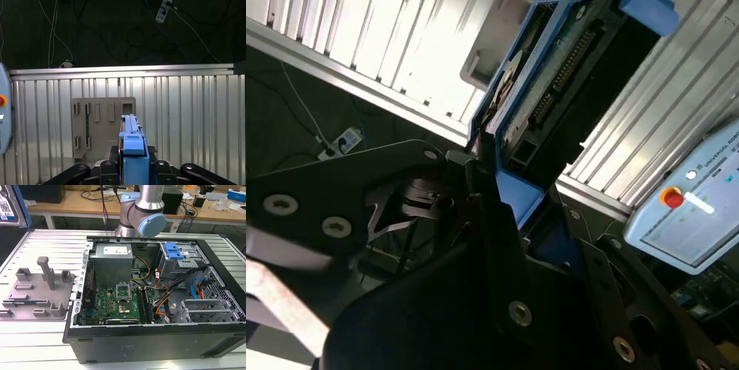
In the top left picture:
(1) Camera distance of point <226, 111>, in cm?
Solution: 49.5
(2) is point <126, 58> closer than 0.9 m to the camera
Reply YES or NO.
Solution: NO.
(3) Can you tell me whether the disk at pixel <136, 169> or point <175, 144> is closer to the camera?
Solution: disk at pixel <136, 169>
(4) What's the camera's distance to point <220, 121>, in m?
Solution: 0.496
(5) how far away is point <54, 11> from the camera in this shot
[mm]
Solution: 1309
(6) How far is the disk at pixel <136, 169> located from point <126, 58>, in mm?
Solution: 1243
